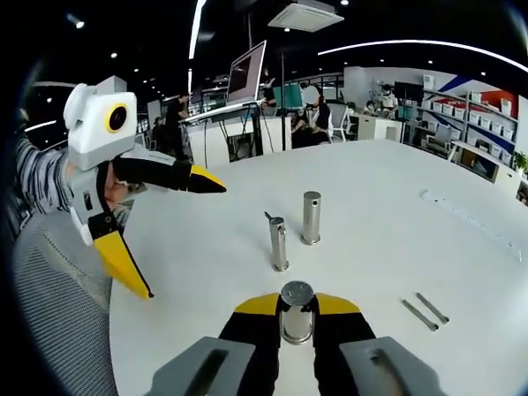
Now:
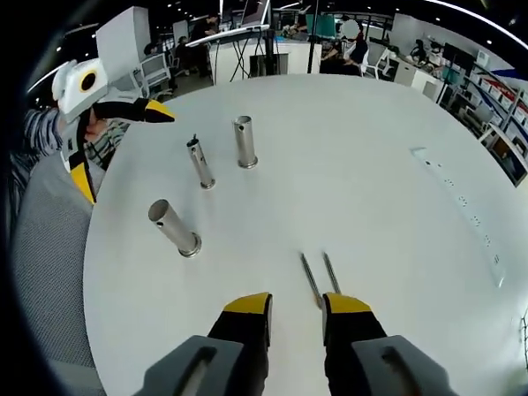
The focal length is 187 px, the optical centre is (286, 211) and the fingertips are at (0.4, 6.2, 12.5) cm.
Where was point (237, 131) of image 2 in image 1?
[307, 206]
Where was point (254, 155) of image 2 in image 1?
[317, 231]
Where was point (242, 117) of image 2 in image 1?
[308, 192]
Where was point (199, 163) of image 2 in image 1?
[280, 244]
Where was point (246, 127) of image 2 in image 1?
[318, 203]
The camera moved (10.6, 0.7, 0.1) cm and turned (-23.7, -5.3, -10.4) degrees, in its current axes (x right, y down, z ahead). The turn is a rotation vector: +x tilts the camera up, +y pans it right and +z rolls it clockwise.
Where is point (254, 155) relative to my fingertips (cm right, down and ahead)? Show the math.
In image 1: (317, 231)
Lens distortion: small
Corrected for the turn = (317, 231) rotated by (23.7, 5.3, 10.4) degrees = (340, 159)
Parallax in x = 340 − 254 = 86 px
Pixels from centre = 340 − 286 = 54 px
Depth = (focal length × move right − pixels from centre × move ahead) / parallax = (187 × 10.6 − 54 × 0.1) / 86 = (1982.2 − 5.4) / 86 = 1976.8 / 86 = 23.0 cm
Right of the camera ≈ -4.1 cm
Down from the camera ≈ -7.2 cm
Offset = (right, down, depth) − fingertips = (-4.1, -7.2, 23.0) − (0.4, 6.2, 12.5) = (-4.5, -13.4, 10.5) cm
Would closing now pinch that exact spot? no
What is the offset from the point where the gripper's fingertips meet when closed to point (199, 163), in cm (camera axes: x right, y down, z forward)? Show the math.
In image 1: (280, 244)
Lens distortion: too large to triangulate
Estimated depth ≈ 18.0 cm
Right of the camera ≈ -9.3 cm
Down from the camera ≈ -5.1 cm
Offset = (right, down, depth) − fingertips = (-9.3, -5.1, 18.0) − (0.4, 6.2, 12.5) = (-9.7, -11.3, 5.5) cm
Would closing now pinch that exact spot? no
